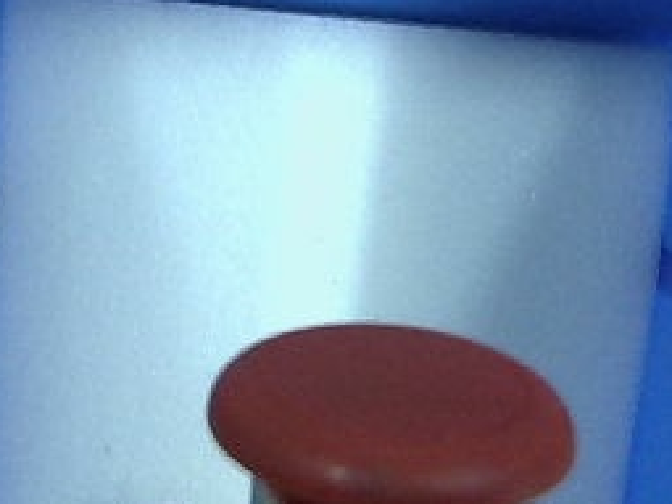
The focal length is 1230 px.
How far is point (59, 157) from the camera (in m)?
0.308
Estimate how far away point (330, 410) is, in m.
0.139
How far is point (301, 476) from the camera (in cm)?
13.3
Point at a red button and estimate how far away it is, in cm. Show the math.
Position in the image: (383, 431)
Opposite edges: (217, 432), (573, 432)
Size in pixels = 573 − 217 = 356 px
Real size ≈ 4.0 cm
Depth = focal length × real size / size in pixels = 1230 × 4.0 / 356 = 13.8 cm
